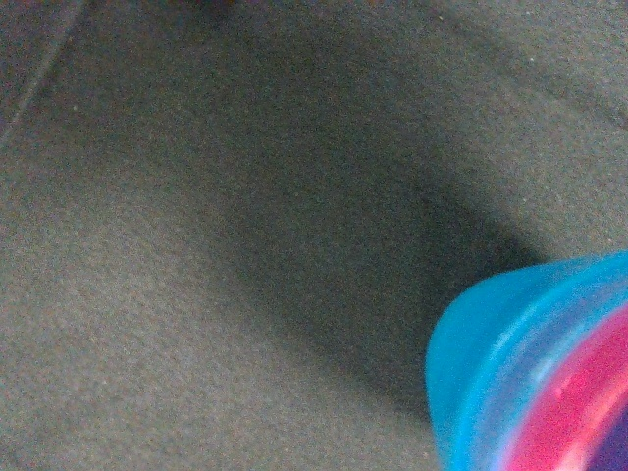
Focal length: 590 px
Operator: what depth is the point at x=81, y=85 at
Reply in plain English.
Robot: Approximately 17.7 cm.
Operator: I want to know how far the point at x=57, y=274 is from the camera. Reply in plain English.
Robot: About 17.8 cm from the camera.
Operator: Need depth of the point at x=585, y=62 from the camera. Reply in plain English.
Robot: 17.4 cm, roughly.
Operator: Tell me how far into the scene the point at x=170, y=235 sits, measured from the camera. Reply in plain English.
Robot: Approximately 17.7 cm.
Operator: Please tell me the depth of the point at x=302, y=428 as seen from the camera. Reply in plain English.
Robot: Depth: 17.7 cm.
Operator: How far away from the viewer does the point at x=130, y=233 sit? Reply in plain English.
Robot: About 17.7 cm.
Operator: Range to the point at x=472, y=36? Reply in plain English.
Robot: Around 17.5 cm.
